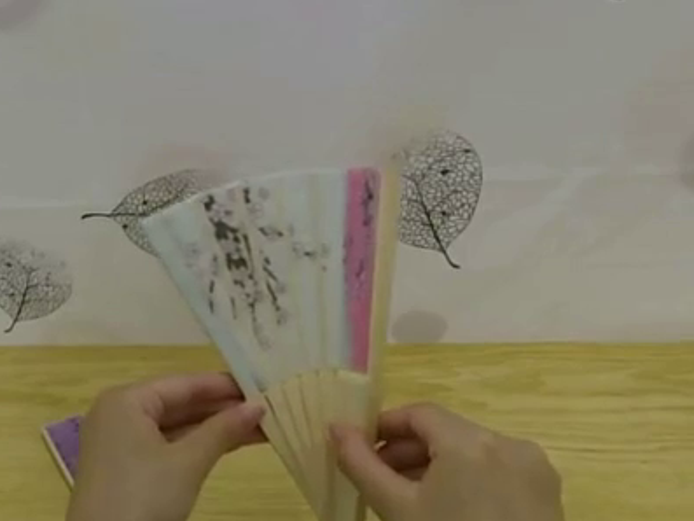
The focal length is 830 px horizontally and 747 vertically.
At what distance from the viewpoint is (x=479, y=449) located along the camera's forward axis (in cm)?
35.1

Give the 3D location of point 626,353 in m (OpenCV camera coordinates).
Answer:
(0.209, 0.080, 0.754)

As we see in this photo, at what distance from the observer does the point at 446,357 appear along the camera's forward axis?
73.3 cm

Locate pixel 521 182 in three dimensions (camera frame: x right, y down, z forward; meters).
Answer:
(0.118, -0.064, 0.657)

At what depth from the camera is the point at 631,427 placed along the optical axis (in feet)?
2.247

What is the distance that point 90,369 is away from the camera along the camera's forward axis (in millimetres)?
692

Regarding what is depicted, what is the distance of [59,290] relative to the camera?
0.674 meters

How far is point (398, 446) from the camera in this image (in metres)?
0.405

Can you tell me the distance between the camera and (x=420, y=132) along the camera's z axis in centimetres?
62.1

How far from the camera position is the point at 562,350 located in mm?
753

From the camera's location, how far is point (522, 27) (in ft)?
1.905
